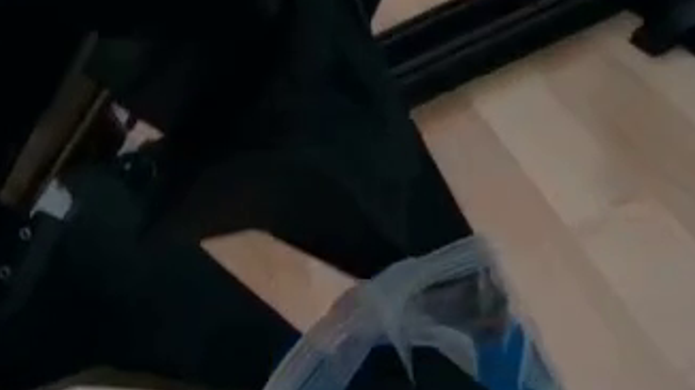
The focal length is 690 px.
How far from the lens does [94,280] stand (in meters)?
0.14

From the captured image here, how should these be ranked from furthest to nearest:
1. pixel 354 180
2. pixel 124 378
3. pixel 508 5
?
pixel 508 5
pixel 124 378
pixel 354 180

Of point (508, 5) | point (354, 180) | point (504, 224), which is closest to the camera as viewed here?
point (354, 180)

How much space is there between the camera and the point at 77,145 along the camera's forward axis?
0.12 m

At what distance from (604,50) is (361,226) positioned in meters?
0.37

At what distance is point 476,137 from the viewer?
41.4 centimetres

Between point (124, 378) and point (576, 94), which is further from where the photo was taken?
point (576, 94)

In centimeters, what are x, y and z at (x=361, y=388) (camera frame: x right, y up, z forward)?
(0.2, -2.5, 8.6)

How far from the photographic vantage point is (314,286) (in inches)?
14.64

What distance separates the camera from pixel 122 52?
0.10 m

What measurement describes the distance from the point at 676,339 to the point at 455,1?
30.0cm

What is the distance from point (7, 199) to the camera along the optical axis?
11.5cm

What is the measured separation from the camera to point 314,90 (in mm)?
106

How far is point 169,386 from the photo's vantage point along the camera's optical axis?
0.14 meters

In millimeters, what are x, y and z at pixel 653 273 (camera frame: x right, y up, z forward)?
(135, -35, 303)

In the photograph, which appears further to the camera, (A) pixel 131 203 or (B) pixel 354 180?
(A) pixel 131 203

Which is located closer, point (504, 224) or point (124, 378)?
point (124, 378)

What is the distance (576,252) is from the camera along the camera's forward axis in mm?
327

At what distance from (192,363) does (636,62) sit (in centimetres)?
35.4

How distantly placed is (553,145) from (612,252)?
8.6cm

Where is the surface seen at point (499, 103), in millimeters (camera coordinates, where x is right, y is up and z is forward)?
(93, 55, 430)

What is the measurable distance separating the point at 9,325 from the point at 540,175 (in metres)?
0.30

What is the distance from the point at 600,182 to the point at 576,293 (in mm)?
71
